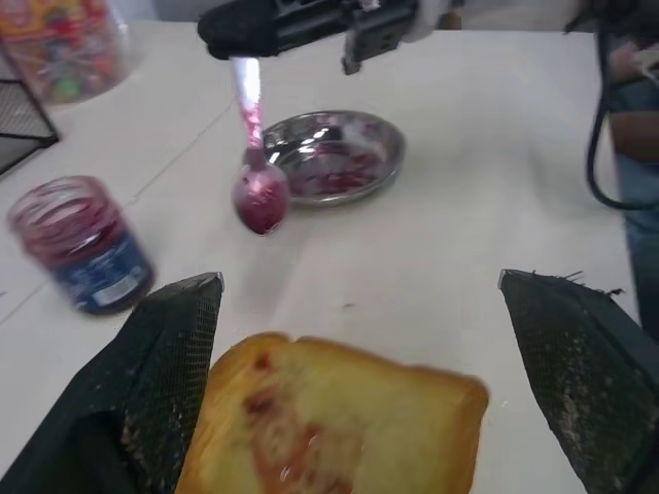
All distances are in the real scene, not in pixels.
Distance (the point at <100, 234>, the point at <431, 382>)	20.8 centimeters
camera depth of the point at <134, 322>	7.1 centimeters
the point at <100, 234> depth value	24.5 centimeters
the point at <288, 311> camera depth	26.8 centimeters
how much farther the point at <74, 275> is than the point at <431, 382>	4.4 centimeters
